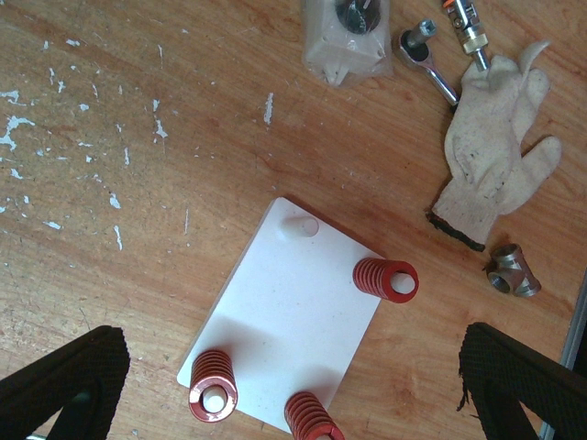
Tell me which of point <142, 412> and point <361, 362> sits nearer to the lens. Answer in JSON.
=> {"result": "point <142, 412>"}
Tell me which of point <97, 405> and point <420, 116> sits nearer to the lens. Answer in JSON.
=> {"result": "point <97, 405>"}
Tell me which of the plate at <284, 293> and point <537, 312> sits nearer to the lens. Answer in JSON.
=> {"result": "plate at <284, 293>"}
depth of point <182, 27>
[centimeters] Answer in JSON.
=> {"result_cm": 28.6}
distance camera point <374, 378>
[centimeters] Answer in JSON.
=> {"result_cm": 31.3}
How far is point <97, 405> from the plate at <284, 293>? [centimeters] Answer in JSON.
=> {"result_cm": 20.3}
